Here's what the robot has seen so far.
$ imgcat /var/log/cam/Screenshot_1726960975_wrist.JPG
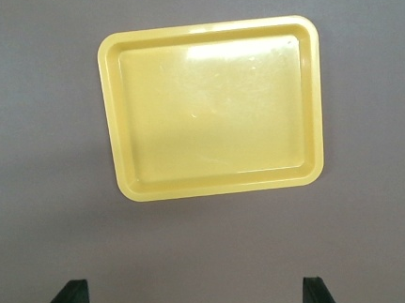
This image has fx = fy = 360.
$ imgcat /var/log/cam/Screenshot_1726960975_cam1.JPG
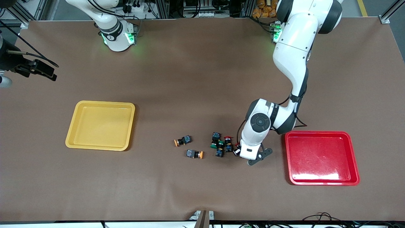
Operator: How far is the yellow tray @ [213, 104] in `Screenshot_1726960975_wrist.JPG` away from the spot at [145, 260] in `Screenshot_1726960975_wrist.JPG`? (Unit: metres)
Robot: 0.297
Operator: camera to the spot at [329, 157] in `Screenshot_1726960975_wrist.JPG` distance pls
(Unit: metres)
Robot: 0.595
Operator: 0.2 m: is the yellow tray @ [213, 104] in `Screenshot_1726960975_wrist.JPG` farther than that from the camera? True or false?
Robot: True
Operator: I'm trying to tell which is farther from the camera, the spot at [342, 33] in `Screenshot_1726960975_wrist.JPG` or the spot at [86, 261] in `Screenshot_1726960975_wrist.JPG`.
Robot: spot at [86, 261] in `Screenshot_1726960975_wrist.JPG`
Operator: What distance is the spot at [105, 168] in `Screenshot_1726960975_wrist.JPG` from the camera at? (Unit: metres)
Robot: 0.612
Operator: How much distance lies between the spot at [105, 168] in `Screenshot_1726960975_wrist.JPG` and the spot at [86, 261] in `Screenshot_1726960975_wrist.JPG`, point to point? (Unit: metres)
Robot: 0.173
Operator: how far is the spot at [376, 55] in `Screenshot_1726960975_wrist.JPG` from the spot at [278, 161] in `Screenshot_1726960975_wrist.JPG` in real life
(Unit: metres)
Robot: 0.227
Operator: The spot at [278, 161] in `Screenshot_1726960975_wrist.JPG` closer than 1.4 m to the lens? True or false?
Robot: True
